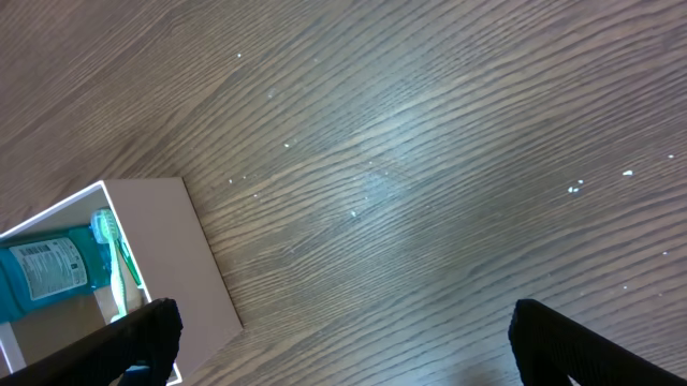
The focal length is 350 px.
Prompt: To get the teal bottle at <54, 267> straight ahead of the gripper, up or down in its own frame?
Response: down

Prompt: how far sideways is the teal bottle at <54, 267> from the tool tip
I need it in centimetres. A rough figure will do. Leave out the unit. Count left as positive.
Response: 30

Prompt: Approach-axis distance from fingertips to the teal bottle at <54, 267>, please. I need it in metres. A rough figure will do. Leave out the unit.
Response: 0.22

